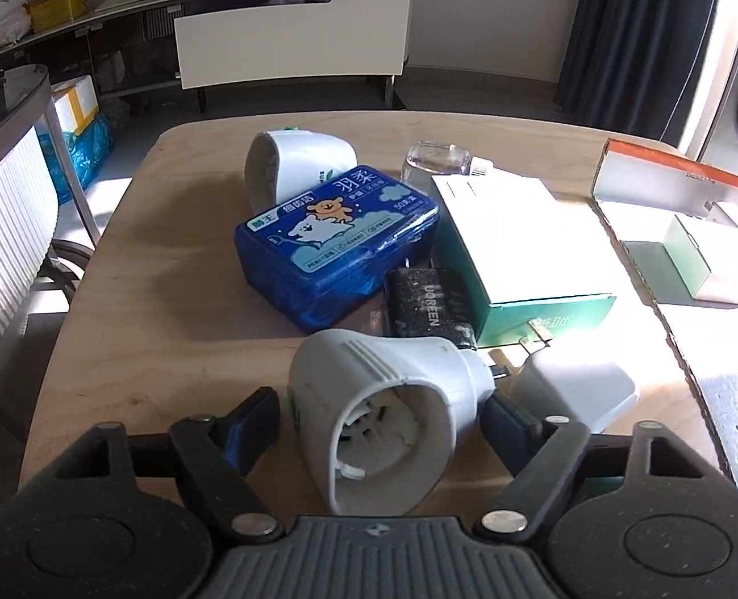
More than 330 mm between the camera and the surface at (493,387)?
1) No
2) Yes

1)

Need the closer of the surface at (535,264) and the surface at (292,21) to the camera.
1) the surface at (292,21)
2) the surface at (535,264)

2)

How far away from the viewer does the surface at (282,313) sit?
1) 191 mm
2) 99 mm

1)

